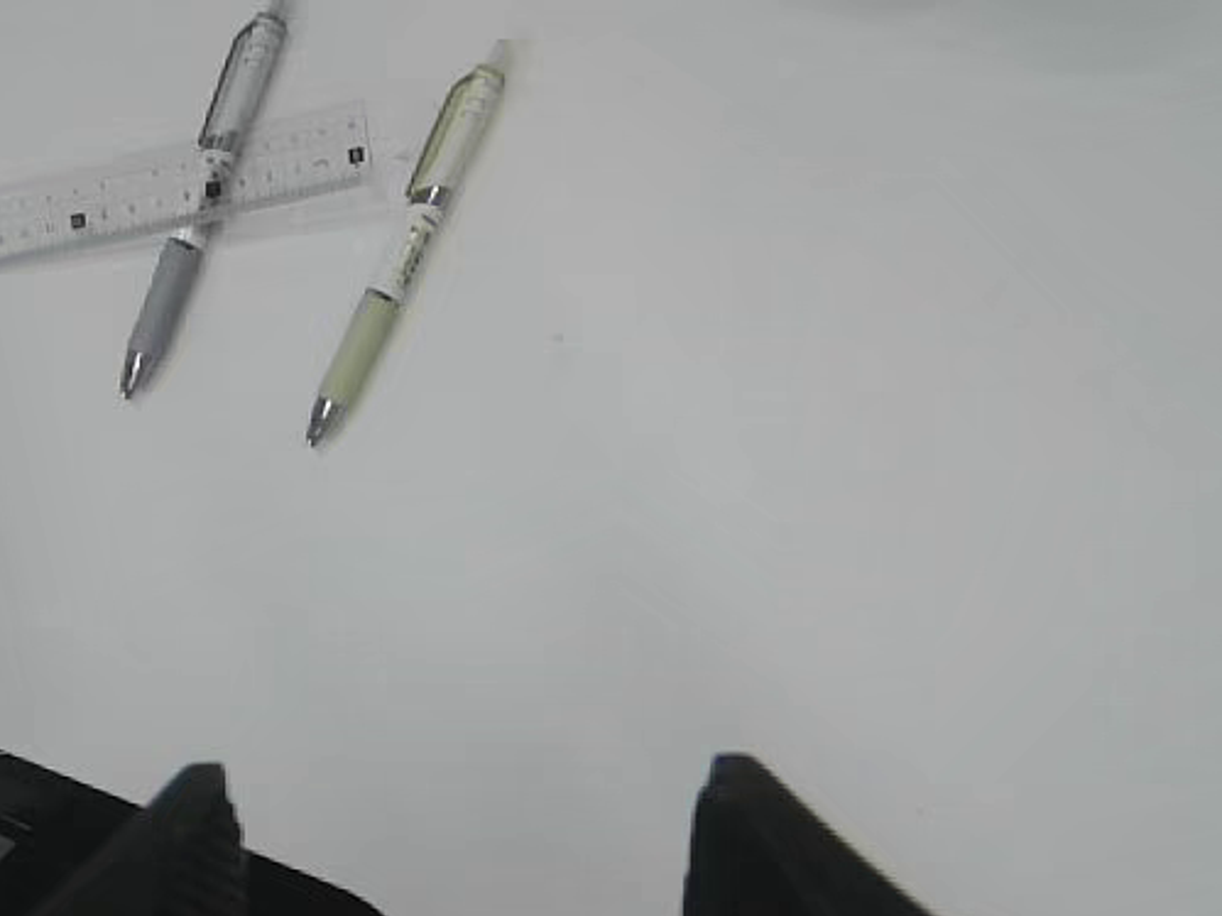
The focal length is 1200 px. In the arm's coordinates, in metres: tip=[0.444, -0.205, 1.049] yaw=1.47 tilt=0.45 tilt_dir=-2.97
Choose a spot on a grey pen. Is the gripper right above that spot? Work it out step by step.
Grey pen: at (251, 62)
Where the gripper would land: (547, 623)
Error right in the picture ≈ -0.099 m
Error up in the picture ≈ 0.188 m
Picture right, in the arm's axes = (cos(yaw), sin(yaw)) = (cos(1.47), sin(1.47)) = (0.101, 0.995)
Picture up, in the arm's axes = (-sin(yaw), cos(yaw)) = (-0.995, 0.101)
Move = error right × picture right + error up × picture up = -0.099 × (0.101, 0.995) + 0.188 × (-0.995, 0.101) = (-0.197, -0.080) m
Target = tip + move = (0.444, -0.205) + (-0.197, -0.080) = (0.247, -0.285) m
Length of the move = √((-0.197)² + (-0.080)²) = 0.213 m
Lined up (within 0.02 m)? 0.213 ≥ 0.02, so no
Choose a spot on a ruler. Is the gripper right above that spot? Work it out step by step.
Ruler: at (304, 157)
Where the gripper would land: (547, 623)
Error right in the picture ≈ -0.082 m
Error up in the picture ≈ 0.158 m
Picture right, in the arm's axes = (cos(yaw), sin(yaw)) = (cos(1.47), sin(1.47)) = (0.101, 0.995)
Picture up, in the arm's axes = (-sin(yaw), cos(yaw)) = (-0.995, 0.101)
Move = error right × picture right + error up × picture up = -0.082 × (0.101, 0.995) + 0.158 × (-0.995, 0.101) = (-0.165, -0.066) m
Target = tip + move = (0.444, -0.205) + (-0.165, -0.066) = (0.279, -0.271) m
Length of the move = √((-0.165)² + (-0.066)²) = 0.178 m
Lined up (within 0.02 m)? 0.178 ≥ 0.02, so no
